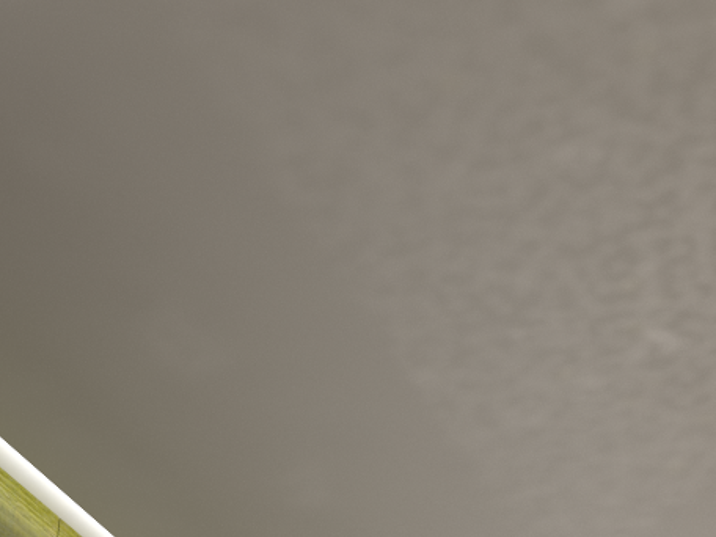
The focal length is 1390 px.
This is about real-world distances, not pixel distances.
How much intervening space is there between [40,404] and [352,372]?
0.53 m

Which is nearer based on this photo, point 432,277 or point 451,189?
point 451,189

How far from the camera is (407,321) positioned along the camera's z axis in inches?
89.2

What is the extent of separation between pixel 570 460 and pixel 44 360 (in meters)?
0.97

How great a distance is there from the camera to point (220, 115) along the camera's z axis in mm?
1938

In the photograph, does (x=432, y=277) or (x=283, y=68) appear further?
(x=432, y=277)

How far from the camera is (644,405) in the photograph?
8.06 ft

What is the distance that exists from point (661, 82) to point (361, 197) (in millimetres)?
462

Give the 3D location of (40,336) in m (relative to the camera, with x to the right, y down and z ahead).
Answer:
(-0.50, 0.11, 2.26)

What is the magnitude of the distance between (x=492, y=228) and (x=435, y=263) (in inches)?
4.4

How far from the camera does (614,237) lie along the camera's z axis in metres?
2.14

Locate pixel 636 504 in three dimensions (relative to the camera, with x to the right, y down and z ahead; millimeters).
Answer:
(550, 466, 2694)

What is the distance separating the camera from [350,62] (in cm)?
188

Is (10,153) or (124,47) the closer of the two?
(124,47)

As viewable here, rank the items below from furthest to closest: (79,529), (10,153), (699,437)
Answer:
(79,529)
(699,437)
(10,153)

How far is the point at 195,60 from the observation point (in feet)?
6.13

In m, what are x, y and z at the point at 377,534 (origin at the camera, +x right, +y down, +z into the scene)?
(0.04, 0.53, 2.73)

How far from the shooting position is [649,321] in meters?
2.29

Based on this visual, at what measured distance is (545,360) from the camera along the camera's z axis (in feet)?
7.72

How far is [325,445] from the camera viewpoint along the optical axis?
8.21ft

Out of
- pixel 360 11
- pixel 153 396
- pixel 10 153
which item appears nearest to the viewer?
pixel 360 11

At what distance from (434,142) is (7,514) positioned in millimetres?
1120

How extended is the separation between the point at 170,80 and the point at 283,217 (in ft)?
0.96
